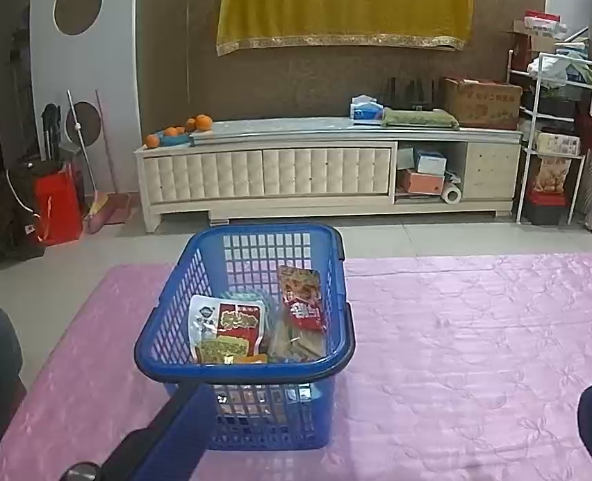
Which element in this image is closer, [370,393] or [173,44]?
[370,393]

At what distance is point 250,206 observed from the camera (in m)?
1.781

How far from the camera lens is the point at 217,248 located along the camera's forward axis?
504 millimetres

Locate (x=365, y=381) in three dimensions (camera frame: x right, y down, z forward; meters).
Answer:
(0.070, 0.147, 0.426)

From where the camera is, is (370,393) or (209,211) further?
(209,211)

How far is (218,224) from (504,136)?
128.3 cm

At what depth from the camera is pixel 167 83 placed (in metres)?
1.897

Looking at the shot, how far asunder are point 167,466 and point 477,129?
1.816m

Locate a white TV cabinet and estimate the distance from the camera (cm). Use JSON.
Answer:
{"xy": [319, 167], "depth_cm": 171.2}

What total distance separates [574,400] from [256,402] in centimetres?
33.0

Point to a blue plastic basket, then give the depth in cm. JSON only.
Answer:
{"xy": [249, 347], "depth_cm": 42.1}

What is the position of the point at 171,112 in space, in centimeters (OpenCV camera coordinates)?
(-62.9, -61.1, 196.4)

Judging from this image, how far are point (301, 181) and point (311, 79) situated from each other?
517 mm

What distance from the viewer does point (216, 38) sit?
1.709 meters

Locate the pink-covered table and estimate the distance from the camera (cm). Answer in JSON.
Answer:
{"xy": [492, 382], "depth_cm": 40.2}

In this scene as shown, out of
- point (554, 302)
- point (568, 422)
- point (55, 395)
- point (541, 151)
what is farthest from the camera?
point (541, 151)

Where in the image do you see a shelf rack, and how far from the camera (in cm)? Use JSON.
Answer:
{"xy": [555, 139], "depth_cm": 153.8}

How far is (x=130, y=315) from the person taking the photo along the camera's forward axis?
1.833 feet

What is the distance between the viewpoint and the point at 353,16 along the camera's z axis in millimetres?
1665

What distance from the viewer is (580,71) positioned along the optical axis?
1.417 metres

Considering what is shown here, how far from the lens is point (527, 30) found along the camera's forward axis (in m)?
1.580
